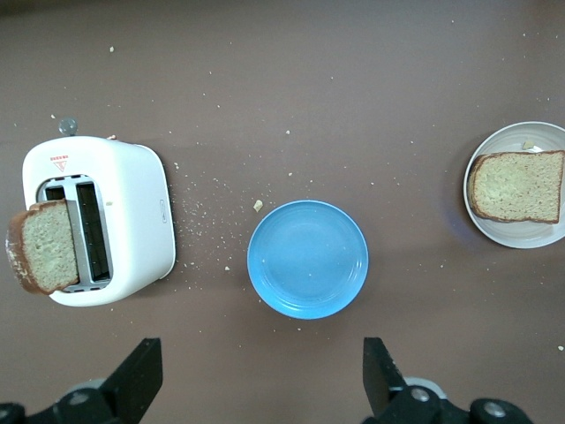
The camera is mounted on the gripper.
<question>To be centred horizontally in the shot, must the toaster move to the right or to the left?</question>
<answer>right</answer>
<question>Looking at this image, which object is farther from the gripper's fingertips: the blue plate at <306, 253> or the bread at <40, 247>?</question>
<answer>the blue plate</answer>
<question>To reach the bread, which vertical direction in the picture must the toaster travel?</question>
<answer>down</answer>
